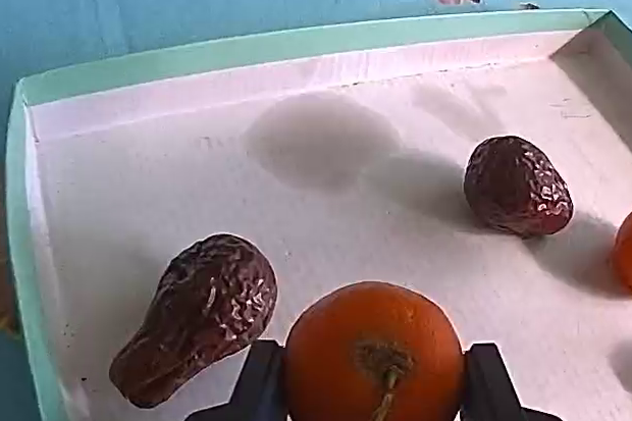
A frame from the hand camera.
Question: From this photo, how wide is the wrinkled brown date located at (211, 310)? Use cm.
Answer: 2.8

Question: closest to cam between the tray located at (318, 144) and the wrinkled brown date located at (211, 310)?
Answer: wrinkled brown date

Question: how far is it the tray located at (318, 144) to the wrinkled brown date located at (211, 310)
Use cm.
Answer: 9.8

